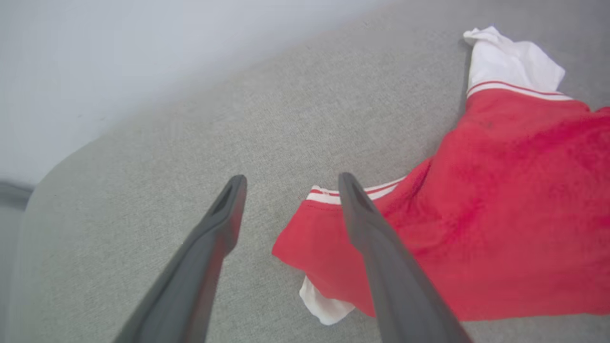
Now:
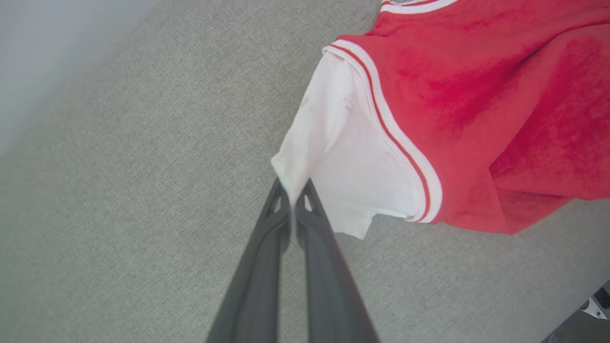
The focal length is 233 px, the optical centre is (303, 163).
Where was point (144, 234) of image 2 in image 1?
[197, 216]
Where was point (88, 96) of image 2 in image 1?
[193, 105]
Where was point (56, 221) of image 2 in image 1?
[127, 189]
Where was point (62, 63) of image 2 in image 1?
[172, 88]
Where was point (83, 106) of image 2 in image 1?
[187, 111]
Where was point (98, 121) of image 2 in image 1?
[195, 123]
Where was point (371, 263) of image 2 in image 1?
hidden
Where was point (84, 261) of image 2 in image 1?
[134, 228]
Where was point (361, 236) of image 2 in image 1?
hidden
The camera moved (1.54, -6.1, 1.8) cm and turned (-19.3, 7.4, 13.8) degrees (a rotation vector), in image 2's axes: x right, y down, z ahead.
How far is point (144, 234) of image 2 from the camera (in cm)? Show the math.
Same point in image 1: (197, 216)
Lens distortion: small
Without the rotation = (197, 216) rotated by (19.3, -7.4, -13.8) degrees = (170, 166)
Disparity in y = 166 - 234 = -68 px
Pixels from centre = 166 - 163 = 3 px
Depth = (focal length * move down - pixels from centre * move ahead) / disparity = (233 * (-6.1) - 3 * 1.8) / (-68) = (-1421.3 - 5.4) / (-68) = -1426.7 / (-68) = 21.0 cm
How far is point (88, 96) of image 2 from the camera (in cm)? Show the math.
Same point in image 1: (193, 105)
Lens distortion: too large to triangulate
Depth ~ 23.9 cm
